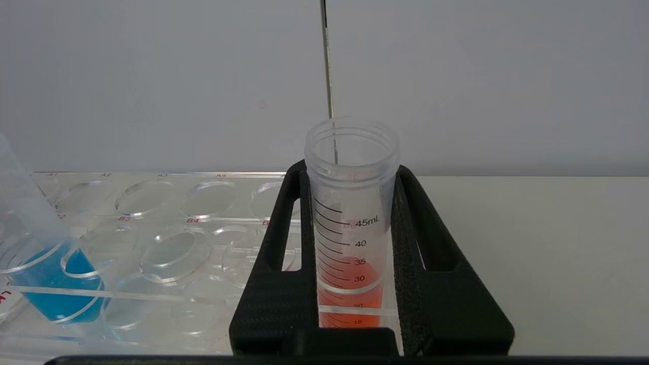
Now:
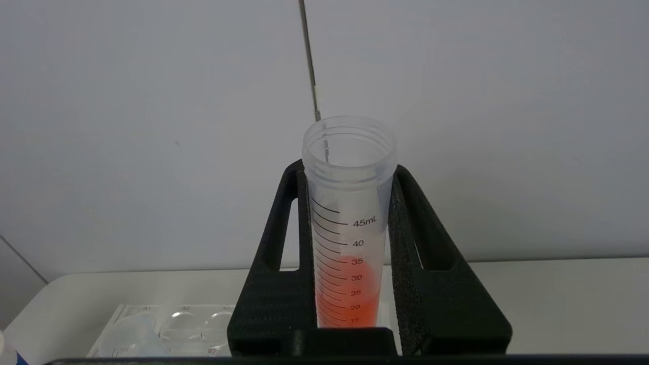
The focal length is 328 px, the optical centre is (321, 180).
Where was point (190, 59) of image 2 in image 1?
out of view
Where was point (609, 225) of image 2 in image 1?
out of view
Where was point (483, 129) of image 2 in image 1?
out of view
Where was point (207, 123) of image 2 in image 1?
out of view
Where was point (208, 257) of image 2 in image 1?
[166, 159]
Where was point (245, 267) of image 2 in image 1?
[213, 176]
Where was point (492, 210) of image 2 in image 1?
[544, 92]
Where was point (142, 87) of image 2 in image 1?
out of view
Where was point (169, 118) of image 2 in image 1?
out of view
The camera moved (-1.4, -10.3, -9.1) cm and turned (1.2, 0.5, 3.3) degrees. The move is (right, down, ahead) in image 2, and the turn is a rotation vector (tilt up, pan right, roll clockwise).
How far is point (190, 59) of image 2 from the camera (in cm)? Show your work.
Same point in image 1: out of view, so can't triangulate
Depth by eye: about 26.4 cm
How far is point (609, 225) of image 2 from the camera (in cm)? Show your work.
Same point in image 1: out of view, so can't triangulate
Depth by eye: about 34.5 cm
